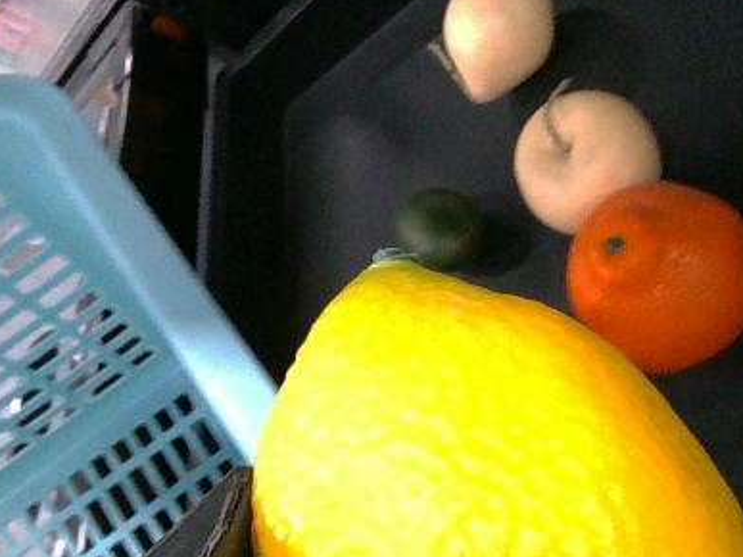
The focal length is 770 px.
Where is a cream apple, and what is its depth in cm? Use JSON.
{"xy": [586, 162], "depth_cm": 42.6}
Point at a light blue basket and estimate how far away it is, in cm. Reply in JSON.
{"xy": [2, 356], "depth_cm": 32.8}
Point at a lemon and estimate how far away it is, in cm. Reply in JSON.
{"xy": [519, 529], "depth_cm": 7.3}
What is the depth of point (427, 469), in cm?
7.7
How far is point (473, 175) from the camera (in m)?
0.575
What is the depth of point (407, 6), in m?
0.691
